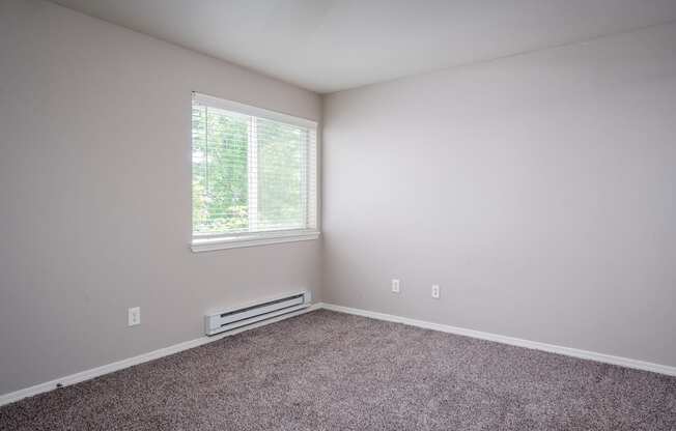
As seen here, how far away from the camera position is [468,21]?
2719 millimetres

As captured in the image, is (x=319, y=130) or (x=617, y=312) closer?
(x=617, y=312)

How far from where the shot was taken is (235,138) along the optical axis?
367 cm

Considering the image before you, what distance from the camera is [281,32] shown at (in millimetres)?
2930

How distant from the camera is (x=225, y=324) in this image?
354 cm

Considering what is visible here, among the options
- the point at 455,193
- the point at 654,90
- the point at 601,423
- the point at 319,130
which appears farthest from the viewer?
the point at 319,130

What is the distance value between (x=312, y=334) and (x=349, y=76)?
2347 millimetres

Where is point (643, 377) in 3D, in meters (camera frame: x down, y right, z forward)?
(1.05, 1.98, 2.75)

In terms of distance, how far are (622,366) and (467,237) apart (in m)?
1.40

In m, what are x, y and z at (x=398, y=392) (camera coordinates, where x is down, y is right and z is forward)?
(1.06, 0.36, 2.55)

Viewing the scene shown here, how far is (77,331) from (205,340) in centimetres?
98

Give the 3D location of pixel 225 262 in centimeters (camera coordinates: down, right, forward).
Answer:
(40, -95, 359)

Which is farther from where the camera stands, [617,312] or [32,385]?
[617,312]

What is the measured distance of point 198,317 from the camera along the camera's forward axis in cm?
338

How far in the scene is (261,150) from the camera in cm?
393

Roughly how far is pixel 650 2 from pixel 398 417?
277 centimetres

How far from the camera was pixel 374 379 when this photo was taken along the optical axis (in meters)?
2.72

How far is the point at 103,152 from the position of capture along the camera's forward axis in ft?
9.08

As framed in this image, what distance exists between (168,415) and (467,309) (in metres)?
2.46

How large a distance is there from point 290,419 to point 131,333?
141cm

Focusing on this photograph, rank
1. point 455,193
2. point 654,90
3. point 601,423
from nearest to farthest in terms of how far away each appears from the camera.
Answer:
1. point 601,423
2. point 654,90
3. point 455,193

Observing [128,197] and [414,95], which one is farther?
[414,95]

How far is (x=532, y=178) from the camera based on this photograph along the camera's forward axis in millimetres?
3289
